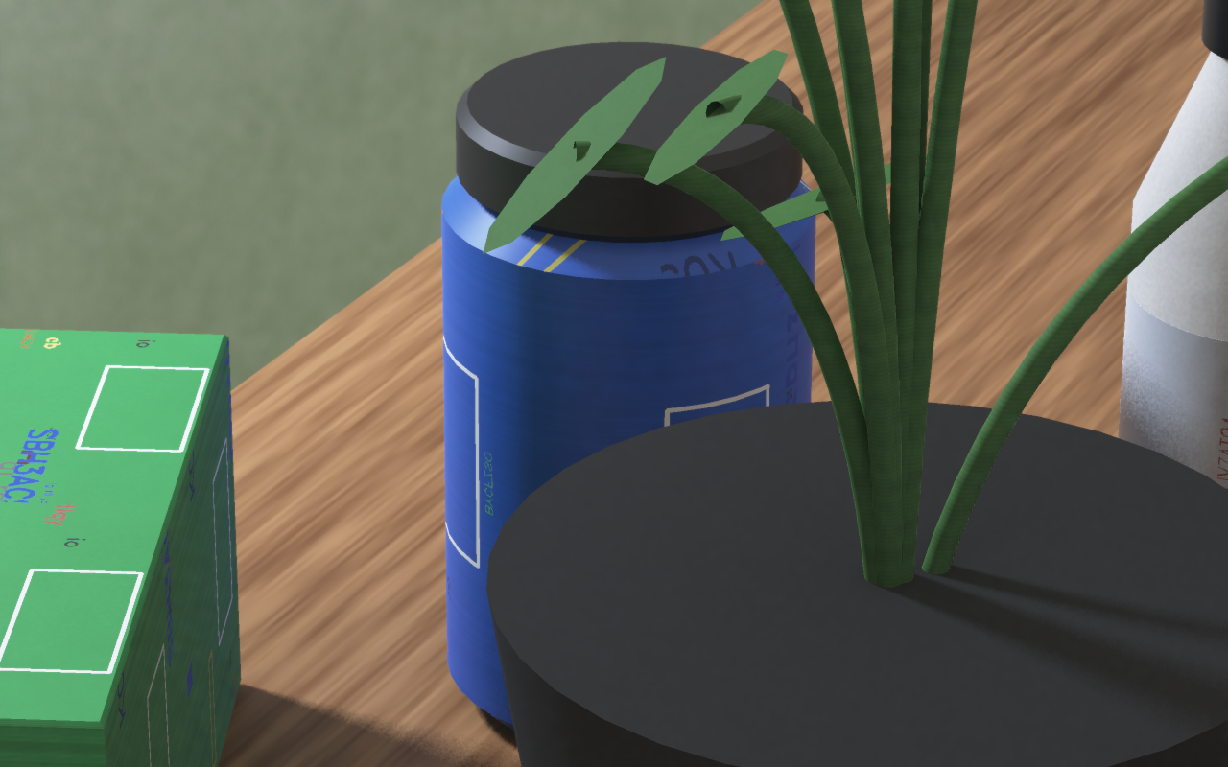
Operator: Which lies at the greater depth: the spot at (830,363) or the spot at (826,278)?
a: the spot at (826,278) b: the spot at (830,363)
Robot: a
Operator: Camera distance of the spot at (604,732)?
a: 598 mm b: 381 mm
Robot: a
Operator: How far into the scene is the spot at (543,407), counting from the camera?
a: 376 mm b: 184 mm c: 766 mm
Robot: c
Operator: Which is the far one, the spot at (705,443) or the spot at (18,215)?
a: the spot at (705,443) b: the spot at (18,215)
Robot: b
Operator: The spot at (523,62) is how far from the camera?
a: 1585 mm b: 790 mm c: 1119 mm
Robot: b
